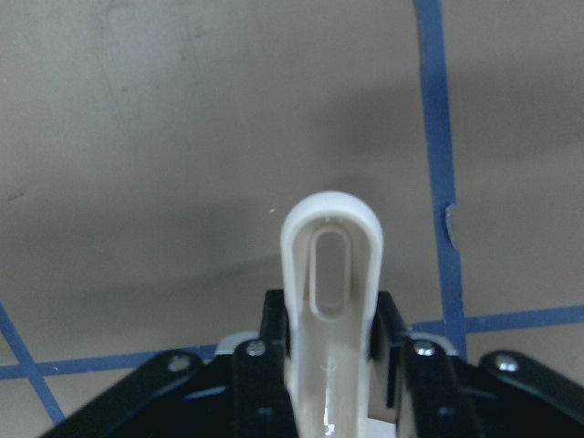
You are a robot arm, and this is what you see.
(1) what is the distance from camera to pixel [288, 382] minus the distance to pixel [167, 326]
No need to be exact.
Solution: about -8 centimetres
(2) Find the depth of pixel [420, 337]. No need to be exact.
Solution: about 11 centimetres
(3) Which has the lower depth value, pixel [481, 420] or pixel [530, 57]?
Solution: pixel [481, 420]
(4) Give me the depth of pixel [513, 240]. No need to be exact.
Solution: about 19 centimetres
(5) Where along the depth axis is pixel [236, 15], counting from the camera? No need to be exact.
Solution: about 16 centimetres
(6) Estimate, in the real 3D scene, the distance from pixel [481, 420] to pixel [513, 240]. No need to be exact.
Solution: about 10 centimetres
